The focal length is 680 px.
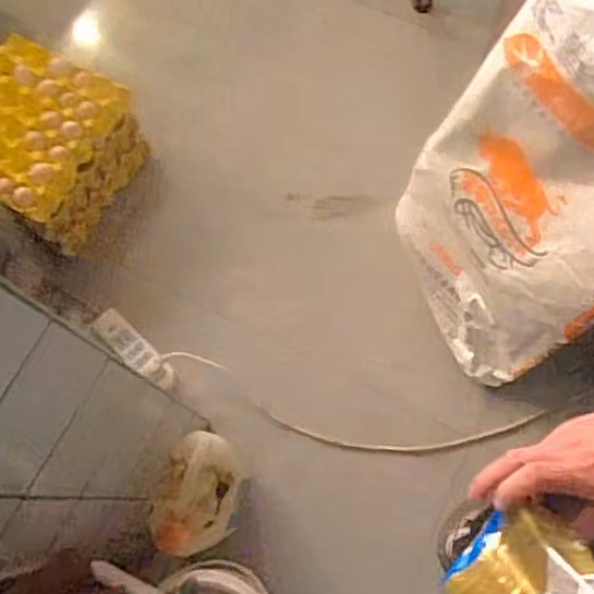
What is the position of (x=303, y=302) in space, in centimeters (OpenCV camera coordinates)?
(1.5, 1.1, 144.3)

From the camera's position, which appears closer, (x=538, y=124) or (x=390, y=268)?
(x=538, y=124)

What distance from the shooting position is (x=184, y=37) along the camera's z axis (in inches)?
69.24

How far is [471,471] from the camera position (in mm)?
1260

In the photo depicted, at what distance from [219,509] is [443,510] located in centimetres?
42.8

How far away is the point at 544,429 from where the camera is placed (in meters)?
1.269

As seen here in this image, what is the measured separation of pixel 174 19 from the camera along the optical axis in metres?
1.707

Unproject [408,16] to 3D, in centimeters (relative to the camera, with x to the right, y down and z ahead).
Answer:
(28.1, -70.9, 166.7)

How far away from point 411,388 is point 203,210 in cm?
58.1

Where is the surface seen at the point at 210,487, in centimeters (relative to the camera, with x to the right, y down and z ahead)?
(-13.4, 29.7, 108.0)

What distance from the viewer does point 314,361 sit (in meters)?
1.385

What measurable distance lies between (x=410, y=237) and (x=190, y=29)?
2.898 feet

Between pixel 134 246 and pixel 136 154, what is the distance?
0.653ft

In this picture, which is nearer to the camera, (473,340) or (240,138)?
(473,340)

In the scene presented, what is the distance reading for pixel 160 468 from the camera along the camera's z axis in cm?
105.9

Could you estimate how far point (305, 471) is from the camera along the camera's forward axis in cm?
130.1

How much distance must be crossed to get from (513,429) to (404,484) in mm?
232

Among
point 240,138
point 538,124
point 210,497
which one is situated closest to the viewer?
point 538,124

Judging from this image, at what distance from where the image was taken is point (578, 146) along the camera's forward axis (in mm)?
926

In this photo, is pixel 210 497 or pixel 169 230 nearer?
pixel 210 497

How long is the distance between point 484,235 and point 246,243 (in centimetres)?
54.3

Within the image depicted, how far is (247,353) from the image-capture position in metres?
1.386

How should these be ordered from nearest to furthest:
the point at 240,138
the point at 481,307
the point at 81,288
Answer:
the point at 481,307 → the point at 81,288 → the point at 240,138
